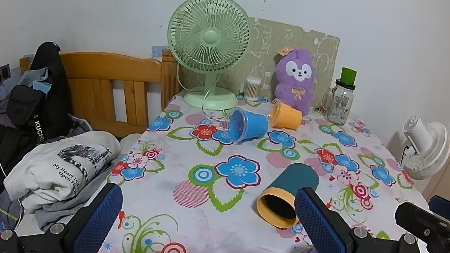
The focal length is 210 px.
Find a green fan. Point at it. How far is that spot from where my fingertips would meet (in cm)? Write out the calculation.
Where the fingertips would meet: pixel (206, 179), depth ≈ 13.1 cm
Green fan: pixel (208, 29), depth ≈ 47.3 cm
Ahead = object depth - fingertip depth = 47.3 - 13.1 = 34.2 cm
Right of the fingertips ≈ 0.2 cm
Down from the fingertips ≈ -27.0 cm
Straight-line distance = √(ahead² + right² + down²) = √(34.2² + 0.2² + (-27.0)²) = 43.6 cm
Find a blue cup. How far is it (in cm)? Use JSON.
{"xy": [245, 125], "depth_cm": 42.9}
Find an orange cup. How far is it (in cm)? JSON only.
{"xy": [283, 116], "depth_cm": 50.8}
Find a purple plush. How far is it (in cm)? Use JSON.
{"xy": [294, 70], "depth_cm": 61.8}
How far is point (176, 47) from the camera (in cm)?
51.6
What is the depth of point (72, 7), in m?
0.676
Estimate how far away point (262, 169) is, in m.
0.382
